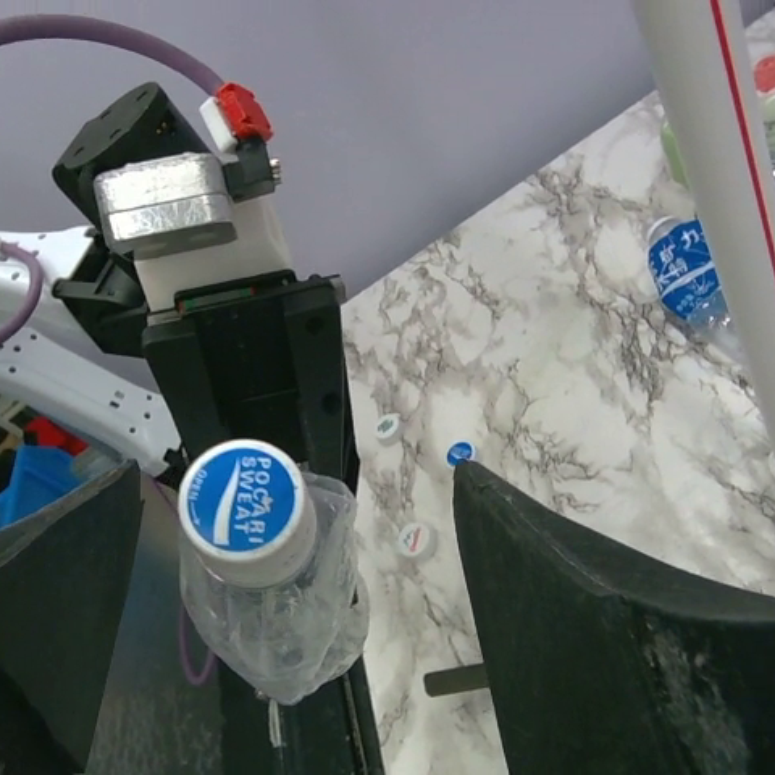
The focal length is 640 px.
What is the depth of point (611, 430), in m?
0.49
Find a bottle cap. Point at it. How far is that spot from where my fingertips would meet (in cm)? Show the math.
Where the fingertips would meet: pixel (294, 475), depth ≈ 14.9 cm
Bottle cap: pixel (247, 520), depth ≈ 14.1 cm
Forward = object depth - fingertip depth = 14.1 - 14.9 = -0.8 cm
Right of the fingertips ≈ -1.0 cm
Down from the fingertips ≈ 0.9 cm
Distance = sqrt(forward^2 + right^2 + down^2) = sqrt((-0.8)^2 + (-1.0)^2 + 0.9^2) = 1.6 cm
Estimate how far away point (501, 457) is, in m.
0.54
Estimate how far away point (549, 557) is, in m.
0.09
